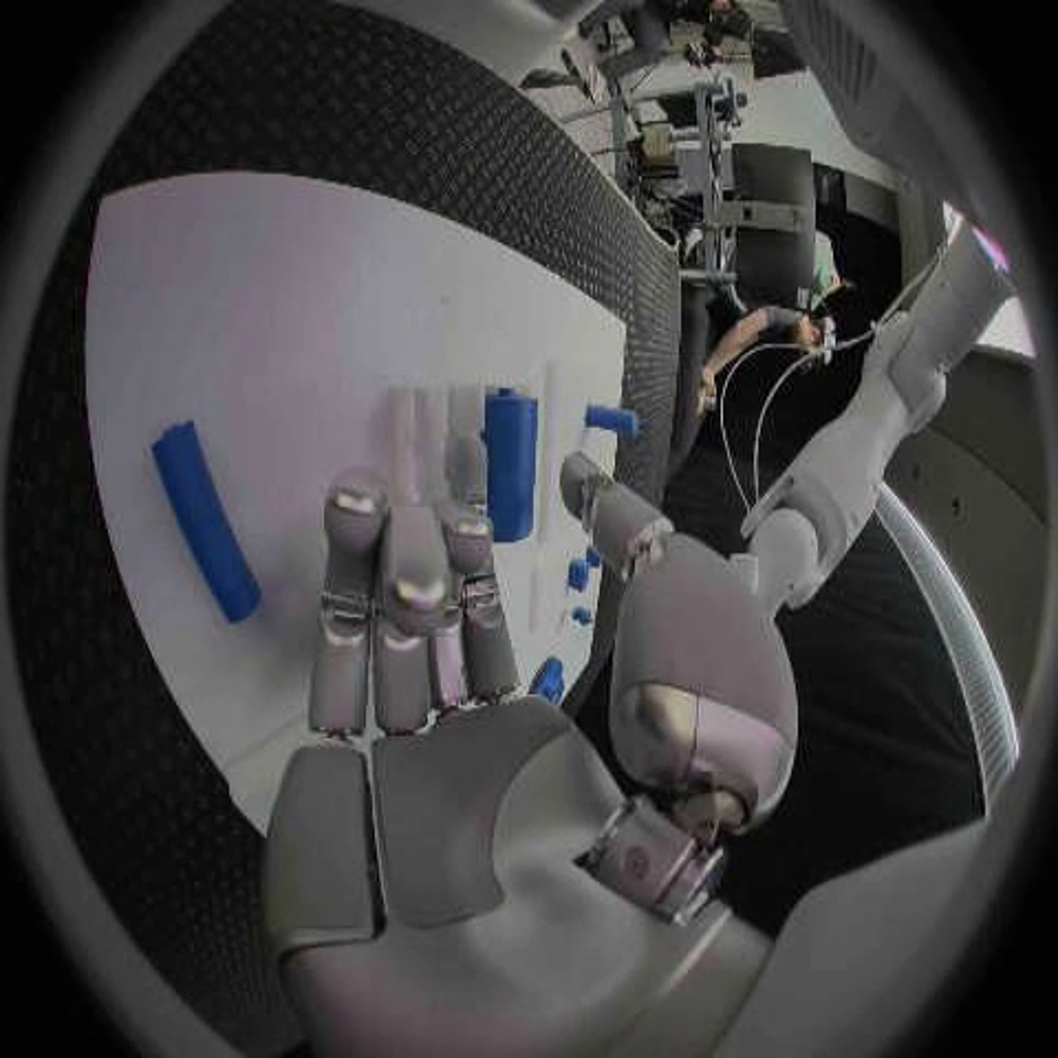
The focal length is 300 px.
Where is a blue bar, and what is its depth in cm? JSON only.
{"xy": [510, 461], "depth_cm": 13.6}
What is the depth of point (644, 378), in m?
0.377
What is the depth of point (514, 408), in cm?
12.8
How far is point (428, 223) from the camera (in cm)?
9.8
